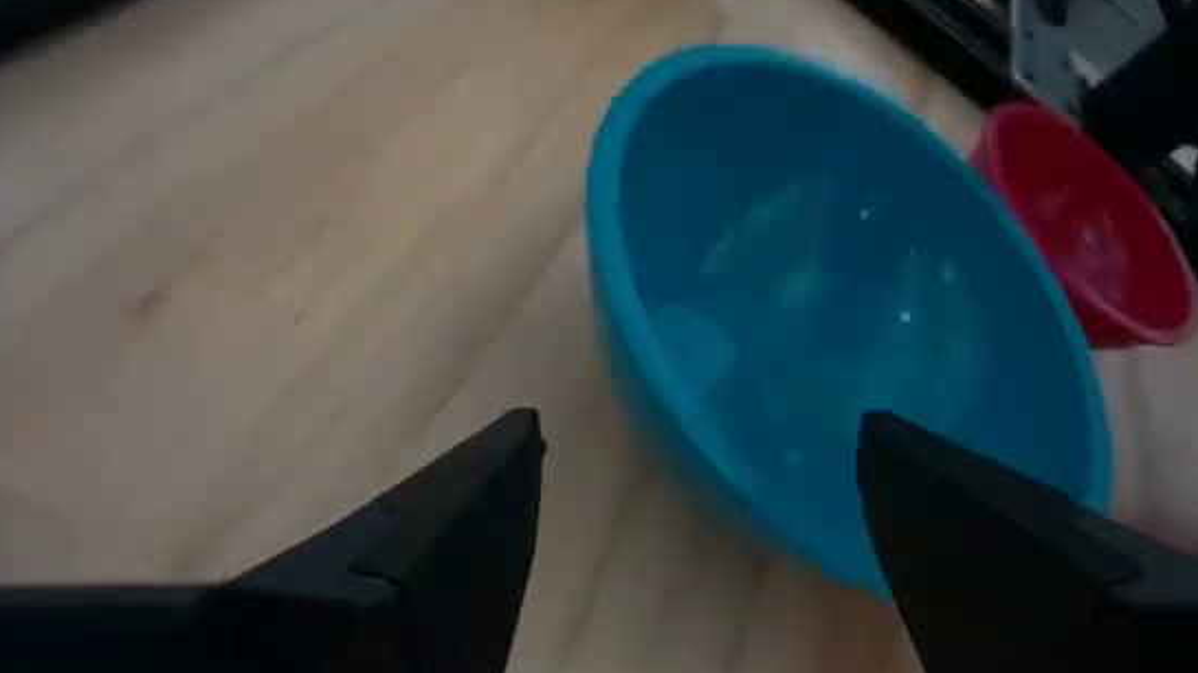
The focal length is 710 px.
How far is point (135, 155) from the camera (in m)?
0.16
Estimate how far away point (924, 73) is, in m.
0.37
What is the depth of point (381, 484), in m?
0.15
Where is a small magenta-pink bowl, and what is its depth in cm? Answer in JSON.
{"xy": [1086, 229], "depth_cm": 31.3}
